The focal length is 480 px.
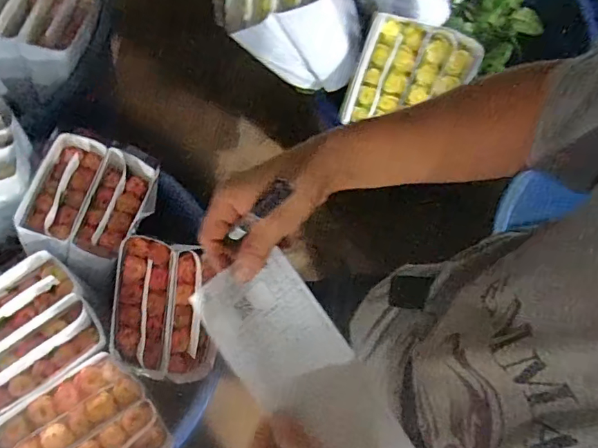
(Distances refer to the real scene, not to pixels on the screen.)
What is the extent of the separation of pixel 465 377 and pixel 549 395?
68 millimetres

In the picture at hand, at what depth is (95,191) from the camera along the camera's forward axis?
82.8cm

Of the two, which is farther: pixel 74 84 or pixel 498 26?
pixel 74 84

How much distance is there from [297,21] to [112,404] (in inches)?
26.21

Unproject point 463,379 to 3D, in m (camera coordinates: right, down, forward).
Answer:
(0.113, 0.109, 0.336)

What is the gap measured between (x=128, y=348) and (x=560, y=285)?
2.158ft

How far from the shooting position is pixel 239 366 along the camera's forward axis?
37.5 cm

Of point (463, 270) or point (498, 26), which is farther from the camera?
point (498, 26)

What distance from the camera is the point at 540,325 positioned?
272 millimetres

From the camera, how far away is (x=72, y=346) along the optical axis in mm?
692

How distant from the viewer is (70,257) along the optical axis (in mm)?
752

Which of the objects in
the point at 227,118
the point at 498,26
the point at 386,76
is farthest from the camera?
the point at 227,118

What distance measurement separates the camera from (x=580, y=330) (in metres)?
0.248

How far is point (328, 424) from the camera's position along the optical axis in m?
0.378

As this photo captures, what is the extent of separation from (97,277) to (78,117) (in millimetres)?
694

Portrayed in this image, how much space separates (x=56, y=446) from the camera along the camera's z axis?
65.5cm

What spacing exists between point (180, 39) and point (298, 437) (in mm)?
1365

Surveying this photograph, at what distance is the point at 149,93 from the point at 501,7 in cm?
91.0

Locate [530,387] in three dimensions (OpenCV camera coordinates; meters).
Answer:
(0.133, 0.096, 0.282)

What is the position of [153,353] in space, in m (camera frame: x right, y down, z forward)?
(-0.247, 0.220, 0.785)

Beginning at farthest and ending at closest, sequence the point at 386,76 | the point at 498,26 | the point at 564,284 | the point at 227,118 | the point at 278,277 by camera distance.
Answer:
the point at 227,118 > the point at 498,26 > the point at 386,76 > the point at 278,277 > the point at 564,284

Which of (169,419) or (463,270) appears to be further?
(169,419)

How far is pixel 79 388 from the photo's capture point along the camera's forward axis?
2.302 ft
